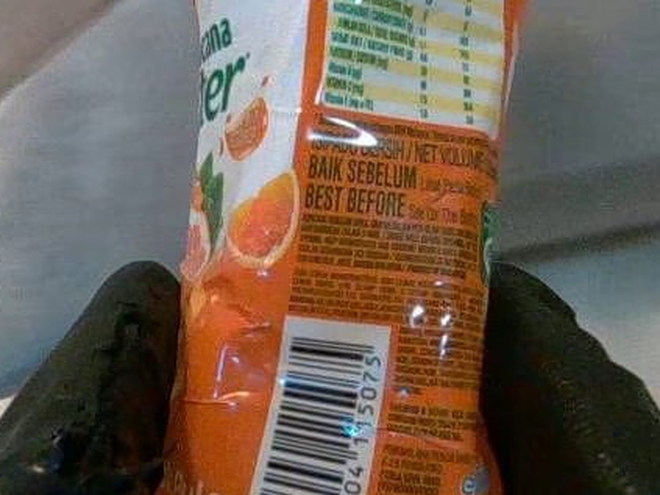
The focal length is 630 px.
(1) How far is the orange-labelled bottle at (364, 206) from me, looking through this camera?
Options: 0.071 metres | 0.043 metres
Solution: 0.071 metres
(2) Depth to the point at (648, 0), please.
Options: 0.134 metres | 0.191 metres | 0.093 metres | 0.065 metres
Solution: 0.191 metres
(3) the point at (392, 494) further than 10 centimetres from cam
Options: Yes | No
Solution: No
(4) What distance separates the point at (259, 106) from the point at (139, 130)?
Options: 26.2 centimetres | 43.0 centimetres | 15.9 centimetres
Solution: 15.9 centimetres
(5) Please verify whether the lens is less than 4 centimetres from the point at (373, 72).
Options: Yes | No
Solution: No
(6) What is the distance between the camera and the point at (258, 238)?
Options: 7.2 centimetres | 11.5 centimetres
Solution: 7.2 centimetres
